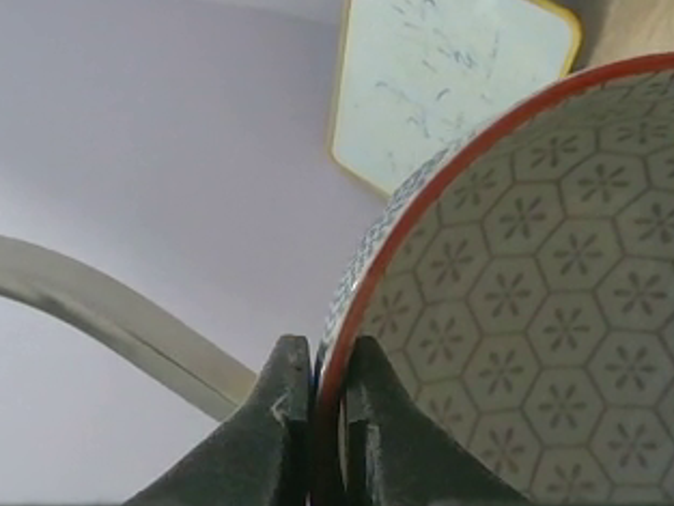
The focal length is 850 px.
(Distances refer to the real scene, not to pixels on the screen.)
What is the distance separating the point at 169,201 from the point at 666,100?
0.809m

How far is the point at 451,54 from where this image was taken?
28.53 inches

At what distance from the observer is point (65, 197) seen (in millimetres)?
919

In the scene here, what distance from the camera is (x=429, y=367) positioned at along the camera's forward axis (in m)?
0.158

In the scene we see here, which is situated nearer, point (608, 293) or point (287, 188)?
point (608, 293)

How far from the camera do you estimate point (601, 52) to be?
62.6 centimetres

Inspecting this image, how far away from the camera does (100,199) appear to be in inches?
36.16

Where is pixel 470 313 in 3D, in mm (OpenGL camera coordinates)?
(25, -11, -161)

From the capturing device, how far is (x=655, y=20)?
0.512 meters

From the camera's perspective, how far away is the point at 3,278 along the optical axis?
243mm

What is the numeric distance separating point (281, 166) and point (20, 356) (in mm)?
339

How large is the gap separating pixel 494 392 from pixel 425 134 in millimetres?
657

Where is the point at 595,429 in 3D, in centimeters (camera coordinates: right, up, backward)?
(5.3, -3.6, -17.2)

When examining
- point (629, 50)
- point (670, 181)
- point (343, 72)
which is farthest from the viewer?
point (343, 72)

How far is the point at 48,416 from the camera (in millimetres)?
876

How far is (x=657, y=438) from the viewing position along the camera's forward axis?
17.2 cm

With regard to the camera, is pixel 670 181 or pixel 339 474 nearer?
pixel 339 474

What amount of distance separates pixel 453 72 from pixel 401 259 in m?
0.613

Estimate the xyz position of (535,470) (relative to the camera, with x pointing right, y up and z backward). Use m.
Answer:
(0.040, -0.044, -0.169)

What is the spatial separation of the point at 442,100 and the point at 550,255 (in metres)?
0.618

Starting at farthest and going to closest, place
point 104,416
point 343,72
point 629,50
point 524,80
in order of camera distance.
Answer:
1. point 104,416
2. point 343,72
3. point 524,80
4. point 629,50

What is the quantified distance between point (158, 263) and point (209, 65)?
0.734ft

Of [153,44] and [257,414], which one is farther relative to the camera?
[153,44]
